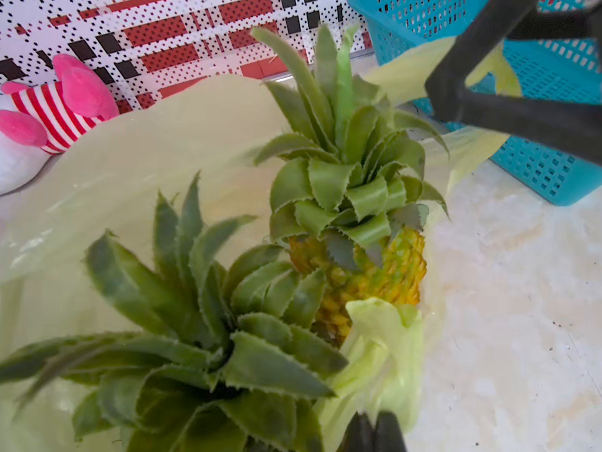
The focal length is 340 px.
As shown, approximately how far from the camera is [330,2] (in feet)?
1.612

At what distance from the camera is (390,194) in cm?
15.7

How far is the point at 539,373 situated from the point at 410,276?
0.522 ft

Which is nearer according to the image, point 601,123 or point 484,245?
point 601,123

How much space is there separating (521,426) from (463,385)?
1.95 inches

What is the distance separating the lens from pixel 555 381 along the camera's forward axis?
0.235m

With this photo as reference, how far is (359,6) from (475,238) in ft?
0.854

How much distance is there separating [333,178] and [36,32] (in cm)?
46.5

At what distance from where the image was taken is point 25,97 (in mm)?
426

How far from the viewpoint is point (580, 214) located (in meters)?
0.300

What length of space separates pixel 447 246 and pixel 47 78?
0.517 metres

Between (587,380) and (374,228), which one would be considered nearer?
(374,228)

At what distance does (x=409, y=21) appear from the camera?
43.9 centimetres

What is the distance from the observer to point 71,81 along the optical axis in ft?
1.376

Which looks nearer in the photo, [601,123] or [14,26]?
[601,123]

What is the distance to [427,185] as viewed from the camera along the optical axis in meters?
0.165

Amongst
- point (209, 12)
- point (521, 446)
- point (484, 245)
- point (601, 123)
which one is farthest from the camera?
point (209, 12)

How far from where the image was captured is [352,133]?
155mm

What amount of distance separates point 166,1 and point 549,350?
0.544 meters

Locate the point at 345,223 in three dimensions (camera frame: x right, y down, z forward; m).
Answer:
(0.022, -0.001, 0.160)

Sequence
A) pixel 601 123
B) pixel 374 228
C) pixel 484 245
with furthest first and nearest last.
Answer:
1. pixel 484 245
2. pixel 374 228
3. pixel 601 123

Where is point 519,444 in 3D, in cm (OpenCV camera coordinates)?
(16.4, 15.4, 22.2)

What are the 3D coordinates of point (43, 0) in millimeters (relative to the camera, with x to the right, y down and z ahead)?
(-264, -223, 435)
